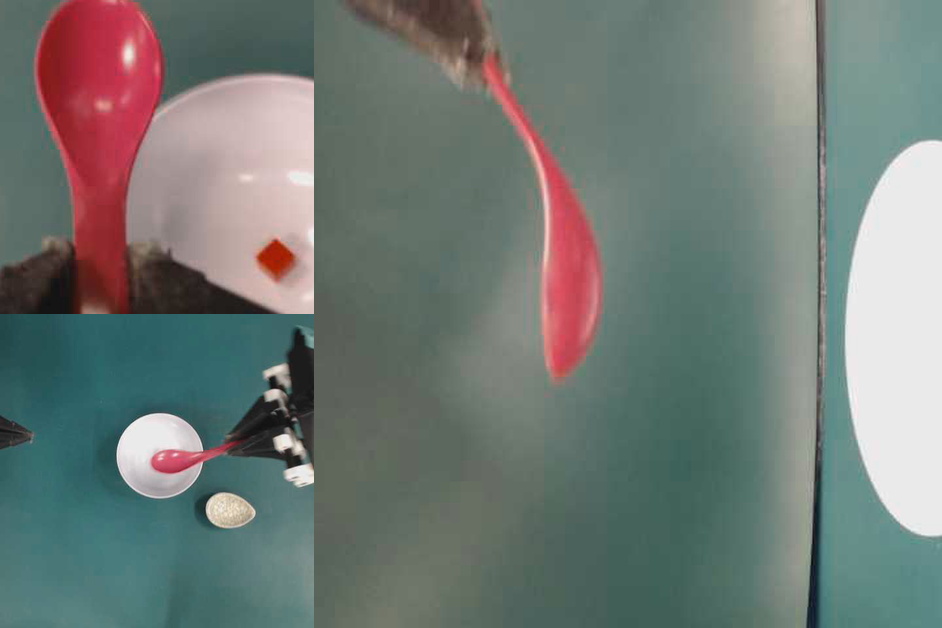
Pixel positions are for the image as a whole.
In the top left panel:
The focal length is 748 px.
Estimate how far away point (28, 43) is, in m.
0.506
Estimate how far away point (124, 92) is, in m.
0.165
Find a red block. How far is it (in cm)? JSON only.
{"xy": [277, 259], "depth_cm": 38.9}
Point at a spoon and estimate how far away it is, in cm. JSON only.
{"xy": [98, 75], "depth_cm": 16.7}
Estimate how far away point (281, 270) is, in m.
0.385
